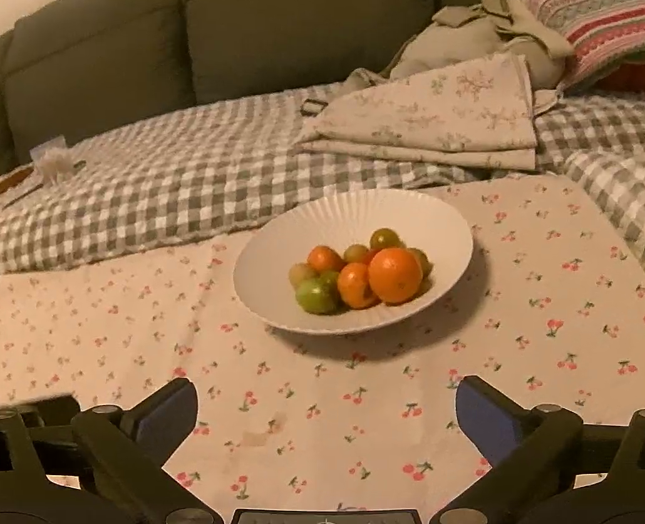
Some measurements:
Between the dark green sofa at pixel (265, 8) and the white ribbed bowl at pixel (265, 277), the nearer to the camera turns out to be the white ribbed bowl.
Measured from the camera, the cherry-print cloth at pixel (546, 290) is 13.8 inches away.
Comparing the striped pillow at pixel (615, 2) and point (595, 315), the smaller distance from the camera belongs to point (595, 315).
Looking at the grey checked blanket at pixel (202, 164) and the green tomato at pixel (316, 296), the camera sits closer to the green tomato.
